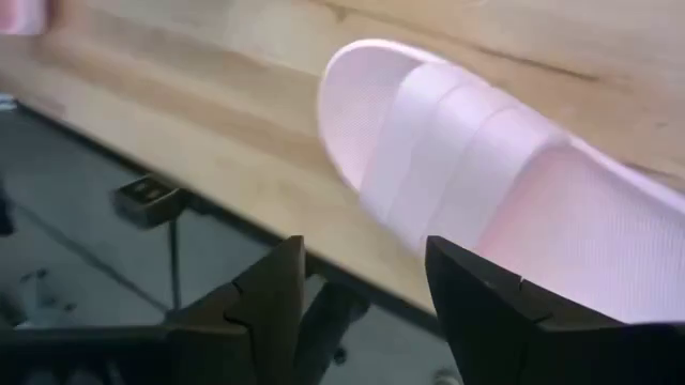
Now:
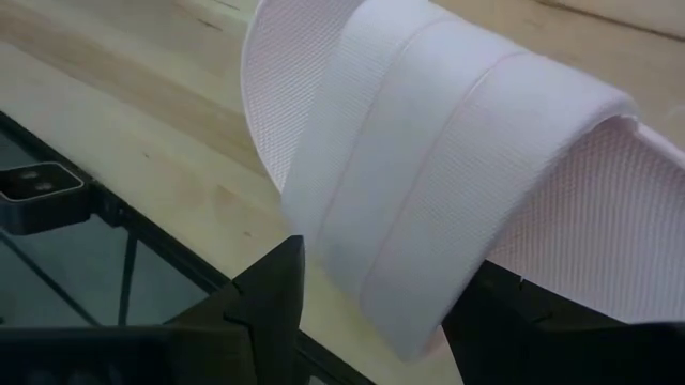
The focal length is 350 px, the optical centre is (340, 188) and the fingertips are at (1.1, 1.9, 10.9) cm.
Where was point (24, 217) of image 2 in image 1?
[148, 216]
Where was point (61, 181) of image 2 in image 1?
[163, 188]
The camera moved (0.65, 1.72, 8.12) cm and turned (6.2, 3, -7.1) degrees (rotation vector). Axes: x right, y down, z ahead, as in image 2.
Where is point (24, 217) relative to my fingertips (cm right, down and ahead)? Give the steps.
In image 1: (148, 216)
Lens distortion: small
Without the rotation = (148, 216) rotated by (-6.2, -3, 7.1) degrees = (117, 230)
Disparity in x = 117 - 24 = 93 px
Pixels from centre = 117 - 340 = -223 px
Depth = (focal length × move right - pixels from centre × move ahead) / disparity = (350 × 0.65 - (-223) × 8.12) / 93 = (227.5 - (-1810.76)) / 93 = 2038.26 / 93 = 21.9 cm
Right of the camera ≈ -20.1 cm
Down from the camera ≈ 1.8 cm
From the fingertips = (right, down, depth) - fingertips = (-20.1, 1.8, 21.9) - (1.1, 1.9, 10.9) = (-21.2, -0.1, 11.0) cm
Between the fingers? no
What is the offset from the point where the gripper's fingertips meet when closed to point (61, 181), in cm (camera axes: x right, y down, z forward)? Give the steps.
In image 1: (163, 188)
Lens distortion: small
Without the rotation = (163, 188) rotated by (-6.2, -3, 7.1) degrees = (138, 203)
Disparity in x = 138 - 61 = 77 px
Pixels from centre = 138 - 340 = -202 px
Depth = (focal length × move right - pixels from centre × move ahead) / disparity = (350 × 0.65 - (-202) × 8.12) / 77 = (227.5 - (-1640.24)) / 77 = 1867.74 / 77 = 24.3 cm
Right of the camera ≈ -19.7 cm
Down from the camera ≈ -0.5 cm
From the fingertips = (right, down, depth) - fingertips = (-19.7, -0.5, 24.3) - (1.1, 1.9, 10.9) = (-20.8, -2.4, 13.4) cm
Between the fingers? no
